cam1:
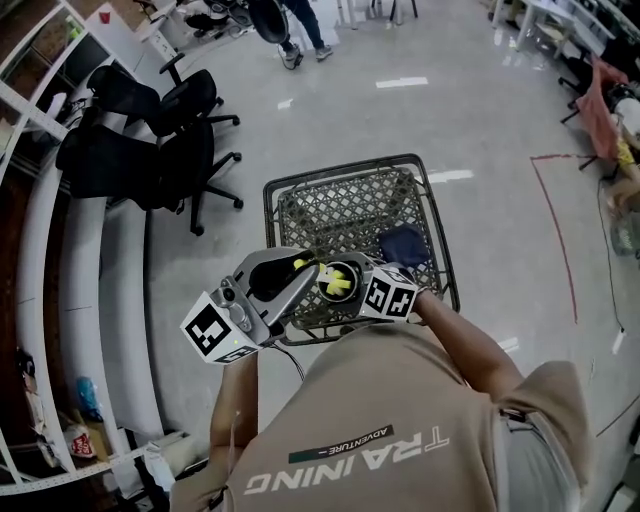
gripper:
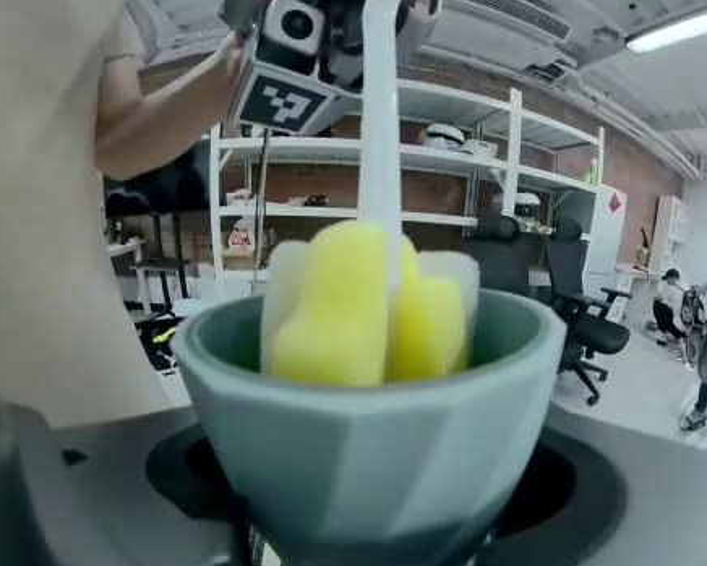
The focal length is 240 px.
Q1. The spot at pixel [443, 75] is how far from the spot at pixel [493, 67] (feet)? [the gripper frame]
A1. About 1.6 ft.

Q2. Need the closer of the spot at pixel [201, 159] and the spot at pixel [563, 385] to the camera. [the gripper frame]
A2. The spot at pixel [563, 385] is the nearer one.

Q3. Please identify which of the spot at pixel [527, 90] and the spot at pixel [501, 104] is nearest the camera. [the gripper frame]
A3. Pretty sure it's the spot at pixel [501, 104].

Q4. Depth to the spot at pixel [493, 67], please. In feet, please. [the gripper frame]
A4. 5.1 ft.

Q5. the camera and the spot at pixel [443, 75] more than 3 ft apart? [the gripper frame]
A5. Yep.

